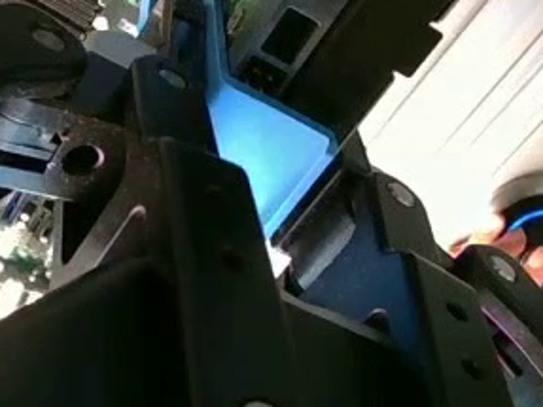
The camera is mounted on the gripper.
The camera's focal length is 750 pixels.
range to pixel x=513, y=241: 19.2 inches.
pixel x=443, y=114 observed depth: 19.1 inches.
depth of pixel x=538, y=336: 4.6 inches.
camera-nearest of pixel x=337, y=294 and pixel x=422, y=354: Pixel x=422, y=354.
